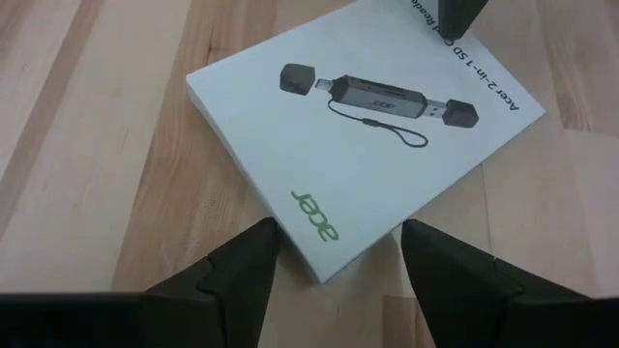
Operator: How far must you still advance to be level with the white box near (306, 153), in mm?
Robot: 11
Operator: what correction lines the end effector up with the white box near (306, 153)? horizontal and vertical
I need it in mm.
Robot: left: 12, up: 24
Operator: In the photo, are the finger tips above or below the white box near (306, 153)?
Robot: below
